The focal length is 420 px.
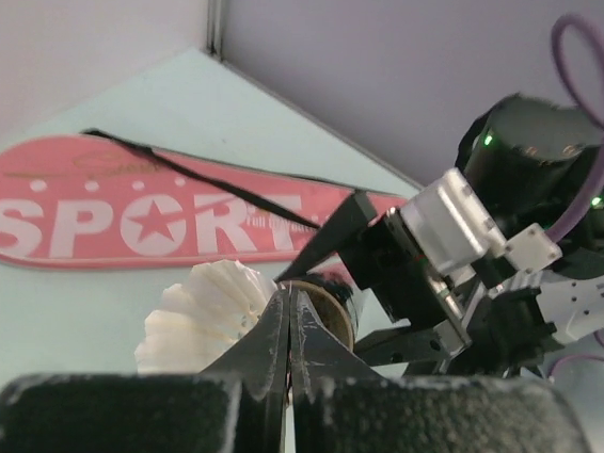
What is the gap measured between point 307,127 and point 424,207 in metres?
0.658

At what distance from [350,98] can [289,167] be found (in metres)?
0.215

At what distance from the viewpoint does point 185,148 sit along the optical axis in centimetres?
72.5

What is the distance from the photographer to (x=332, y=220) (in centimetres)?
27.6

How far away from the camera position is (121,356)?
1.641 feet

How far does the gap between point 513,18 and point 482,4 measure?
0.049m

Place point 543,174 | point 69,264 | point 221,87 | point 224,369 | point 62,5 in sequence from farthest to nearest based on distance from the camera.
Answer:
point 221,87 → point 62,5 → point 69,264 → point 543,174 → point 224,369

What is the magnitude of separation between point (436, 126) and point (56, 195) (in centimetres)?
64.9

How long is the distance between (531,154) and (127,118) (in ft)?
2.227

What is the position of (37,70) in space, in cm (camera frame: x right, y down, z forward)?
(-40.5, -23.9, 63.5)

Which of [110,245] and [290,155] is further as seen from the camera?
[290,155]

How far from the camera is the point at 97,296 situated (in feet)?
1.761

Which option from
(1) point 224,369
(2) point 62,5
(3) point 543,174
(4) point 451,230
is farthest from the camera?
(2) point 62,5

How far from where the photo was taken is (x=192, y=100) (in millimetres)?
805

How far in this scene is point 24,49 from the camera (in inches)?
23.55

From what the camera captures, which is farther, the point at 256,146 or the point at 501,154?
the point at 256,146

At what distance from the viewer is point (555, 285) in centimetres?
49.3

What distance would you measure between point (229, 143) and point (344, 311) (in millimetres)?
582

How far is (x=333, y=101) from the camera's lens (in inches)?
34.46

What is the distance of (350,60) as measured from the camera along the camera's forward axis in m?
0.800

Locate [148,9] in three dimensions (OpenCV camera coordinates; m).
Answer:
(-0.275, -0.391, 0.751)

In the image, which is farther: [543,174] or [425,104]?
[425,104]

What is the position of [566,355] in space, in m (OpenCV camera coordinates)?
(0.415, 0.203, 0.650)
